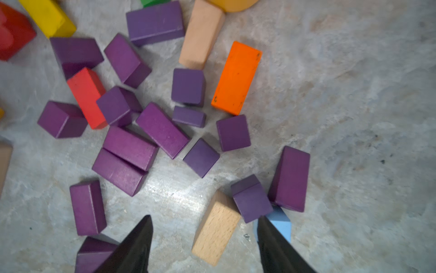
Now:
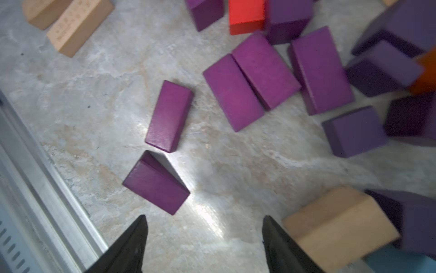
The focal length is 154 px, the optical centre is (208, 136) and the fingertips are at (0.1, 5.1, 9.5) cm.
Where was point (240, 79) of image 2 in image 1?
[117, 161]
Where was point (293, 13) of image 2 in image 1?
[119, 110]
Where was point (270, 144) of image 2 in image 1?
[163, 187]
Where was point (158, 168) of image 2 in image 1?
[97, 247]
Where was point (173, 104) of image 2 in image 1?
[83, 200]
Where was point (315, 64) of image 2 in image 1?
[156, 128]
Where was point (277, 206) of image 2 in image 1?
[188, 226]
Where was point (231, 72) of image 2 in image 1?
[109, 159]
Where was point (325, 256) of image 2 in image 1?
[211, 249]
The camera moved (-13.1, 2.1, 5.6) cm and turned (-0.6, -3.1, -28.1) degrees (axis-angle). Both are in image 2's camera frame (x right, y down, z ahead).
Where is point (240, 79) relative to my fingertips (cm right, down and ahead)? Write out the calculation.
Match in image 1: (117, 161)
Lens distortion: small
Corrected for the turn = (117, 161) rotated by (0.6, 3.1, 28.1) degrees = (127, 116)
Shift in x = 127 − 240 = -113 px
Pixels from centre = 127 − 208 = -81 px
Depth = (focal length × move right − pixels from centre × move ahead) ÷ shift = (154 × (-13.1) − (-81) × 5.6) ÷ (-113) = (-2017.4 − (-453.6)) ÷ (-113) = -1563.8 ÷ (-113) = 13.8 cm
Right of the camera ≈ 2.9 cm
Down from the camera ≈ -4.8 cm
From the fingertips = (right, down, depth) − fingertips = (2.9, -4.8, 13.8) − (0.1, 5.1, 9.5) = (2.8, -9.9, 4.3) cm
Is that point where the fingertips would close? no
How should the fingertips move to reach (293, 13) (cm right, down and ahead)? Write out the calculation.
Match in image 1: (119, 110)
Lens distortion: small
Corrected for the turn = (119, 110) rotated by (0.6, 3.1, 28.1) degrees = (152, 73)
Shift in x = 152 − 293 = -141 px
Pixels from centre = 152 − 208 = -56 px
Depth = (focal length × move right − pixels from centre × move ahead) ÷ shift = (154 × (-13.1) − (-56) × 5.6) ÷ (-141) = (-2017.4 − (-313.6)) ÷ (-141) = -1703.8 ÷ (-141) = 12.1 cm
Right of the camera ≈ 6.8 cm
Down from the camera ≈ -9.0 cm
From the fingertips = (right, down, depth) − fingertips = (6.8, -9.0, 12.1) − (0.1, 5.1, 9.5) = (6.7, -14.1, 2.6) cm
Is that point where the fingertips would close? no
